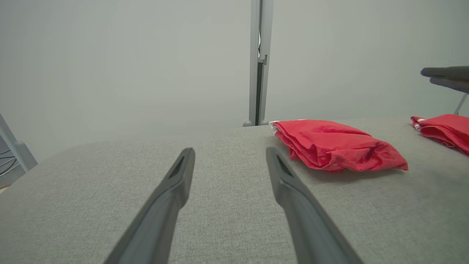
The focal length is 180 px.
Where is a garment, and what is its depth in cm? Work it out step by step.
Location: (337, 145)
Opposite edges: (285, 144), (396, 150)
Size in pixels = √((396 − 285)² + (150 − 144)²) = 111 px
Real size ≈ 16.2 cm
Distance from the camera = focal length × real size ÷ size in pixels = 180 × 16.2 ÷ 111 = 26.3 cm
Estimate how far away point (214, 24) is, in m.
0.607
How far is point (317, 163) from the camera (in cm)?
25.1
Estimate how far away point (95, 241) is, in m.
0.192
